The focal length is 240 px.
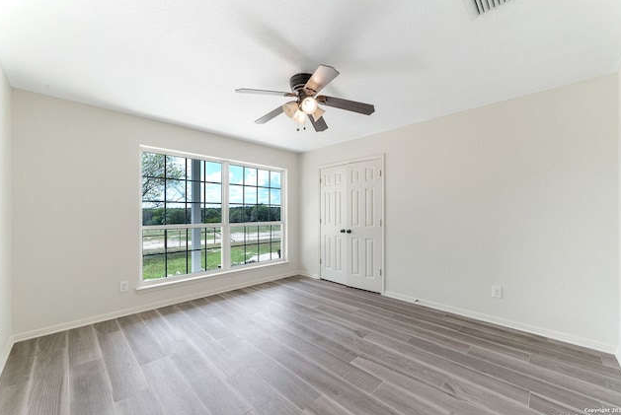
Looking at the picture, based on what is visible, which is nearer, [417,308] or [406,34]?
[406,34]

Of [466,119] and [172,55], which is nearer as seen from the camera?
[172,55]

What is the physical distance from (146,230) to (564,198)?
188 inches

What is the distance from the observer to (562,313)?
2377mm

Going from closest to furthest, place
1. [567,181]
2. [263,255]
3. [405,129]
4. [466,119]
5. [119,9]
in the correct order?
1. [119,9]
2. [567,181]
3. [466,119]
4. [405,129]
5. [263,255]

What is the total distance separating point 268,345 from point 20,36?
3055 mm

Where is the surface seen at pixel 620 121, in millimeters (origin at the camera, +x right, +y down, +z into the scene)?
(2694, -746, 2122)

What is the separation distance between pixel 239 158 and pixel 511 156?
3.73m

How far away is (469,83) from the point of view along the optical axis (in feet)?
7.69

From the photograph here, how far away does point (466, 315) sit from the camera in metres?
2.91

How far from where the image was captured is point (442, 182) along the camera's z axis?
315 centimetres

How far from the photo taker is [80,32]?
5.51 feet

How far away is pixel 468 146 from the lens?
116 inches

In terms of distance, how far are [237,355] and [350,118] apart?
9.64ft

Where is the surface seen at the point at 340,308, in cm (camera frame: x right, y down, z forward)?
(39, 133, 318)

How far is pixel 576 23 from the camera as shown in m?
1.61

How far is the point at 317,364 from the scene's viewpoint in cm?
199

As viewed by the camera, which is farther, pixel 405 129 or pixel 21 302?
pixel 405 129

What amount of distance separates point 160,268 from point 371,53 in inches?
142

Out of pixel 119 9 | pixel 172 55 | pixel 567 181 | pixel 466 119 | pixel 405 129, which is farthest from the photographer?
pixel 405 129

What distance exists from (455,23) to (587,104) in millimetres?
1794

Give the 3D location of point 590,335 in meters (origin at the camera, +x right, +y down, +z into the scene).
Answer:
(2.59, 1.19, 2.24)

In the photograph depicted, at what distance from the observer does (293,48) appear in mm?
1832
